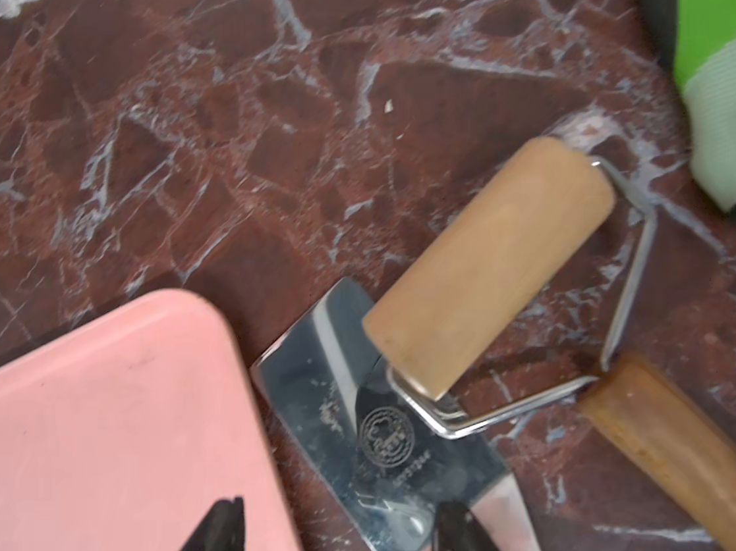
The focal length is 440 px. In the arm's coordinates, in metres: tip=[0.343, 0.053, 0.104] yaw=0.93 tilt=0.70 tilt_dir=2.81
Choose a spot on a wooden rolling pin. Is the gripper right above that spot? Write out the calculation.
Wooden rolling pin: at (545, 203)
Going straight down, the gripper lands at: (392, 443)
Offset right in the image ≈ 0.058 m
Offset up in the image ≈ 0.082 m
Image right, in the arm's axes = (cos(yaw), sin(yaw)) = (cos(0.93), sin(0.93)) = (0.598, 0.802)
Image up, in the arm's axes = (-sin(yaw), cos(yaw)) = (-0.802, 0.598)
Move = offset right × image right + offset up × image up = 0.058 × (0.598, 0.802) + 0.082 × (-0.802, 0.598) = (-0.031, 0.096) m
Goal = tip + move = (0.343, 0.053) + (-0.031, 0.096) = (0.312, 0.149) m
Length of the move = √((-0.031)² + 0.096²) = 0.101 m
Lined up (within 0.02 m)? 0.101 ≥ 0.02, so no
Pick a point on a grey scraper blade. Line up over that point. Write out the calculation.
Grey scraper blade: at (387, 466)
Going straight down, the gripper lands at: (392, 443)
Offset right in the image ≈ -0.002 m
Offset up in the image ≈ -0.009 m
Image right, in the arm's axes = (cos(yaw), sin(yaw)) = (cos(0.93), sin(0.93)) = (0.598, 0.802)
Image up, in the arm's axes = (-sin(yaw), cos(yaw)) = (-0.802, 0.598)
Move = offset right × image right + offset up × image up = -0.002 × (0.598, 0.802) + (-0.009) × (-0.802, 0.598) = (0.006, -0.007) m
Goal = tip + move = (0.343, 0.053) + (0.006, -0.007) = (0.349, 0.046) m
Length of the move = √(0.006² + (-0.007)²) = 0.009 m
Lined up already (within 0.02 m)? 0.009 < 0.02, so yes
